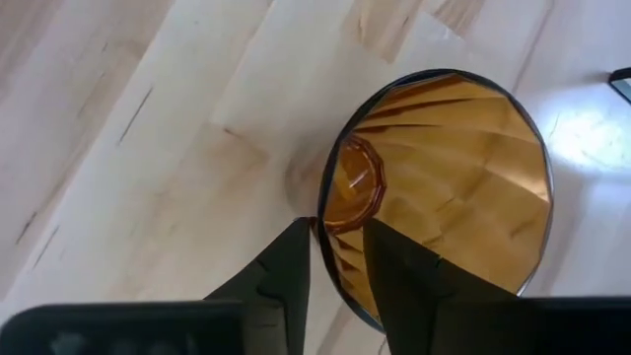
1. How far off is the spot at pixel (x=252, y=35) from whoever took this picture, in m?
Approximately 0.193 metres
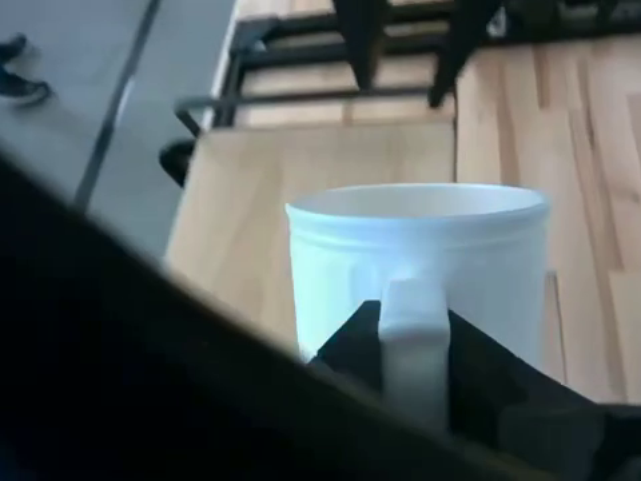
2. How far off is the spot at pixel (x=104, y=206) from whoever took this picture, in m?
Approximately 1.745 metres
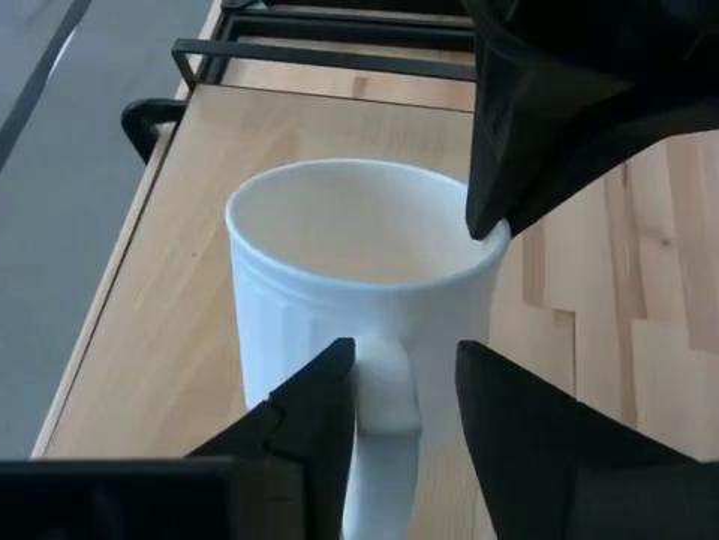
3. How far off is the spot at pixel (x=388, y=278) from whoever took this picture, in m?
Approximately 0.160 metres
